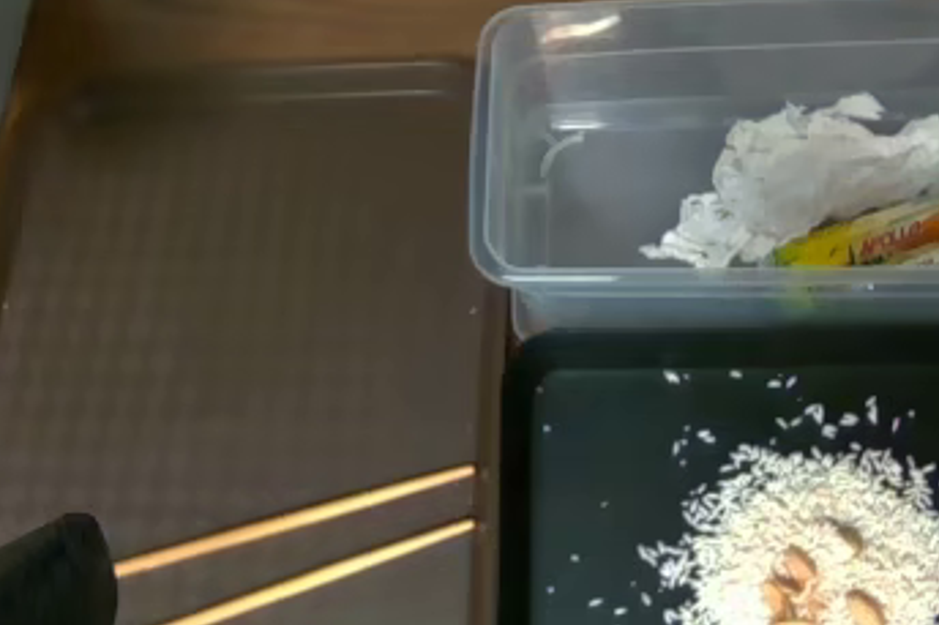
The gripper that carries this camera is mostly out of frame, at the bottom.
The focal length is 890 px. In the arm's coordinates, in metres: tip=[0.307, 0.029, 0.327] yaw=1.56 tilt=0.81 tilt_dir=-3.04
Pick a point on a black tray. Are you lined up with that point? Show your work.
Black tray: at (596, 413)
Where the gripper would land, going straight down: (629, 613)
Error right in the image ≈ -0.013 m
Error up in the image ≈ 0.092 m
Image right, in the arm's axes = (cos(yaw), sin(yaw)) = (cos(1.56), sin(1.56)) = (0.011, 1.000)
Image up, in the arm's axes = (-sin(yaw), cos(yaw)) = (-1.000, 0.011)
Move = error right × image right + error up × image up = -0.013 × (0.011, 1.000) + 0.092 × (-1.000, 0.011) = (-0.092, -0.012) m
Goal = tip + move = (0.307, 0.029) + (-0.092, -0.012) = (0.215, 0.017) m
Distance to move = √((-0.092)² + (-0.012)²) = 0.093 m
Lined up (within 0.02 m)? 0.093 ≥ 0.02, so no
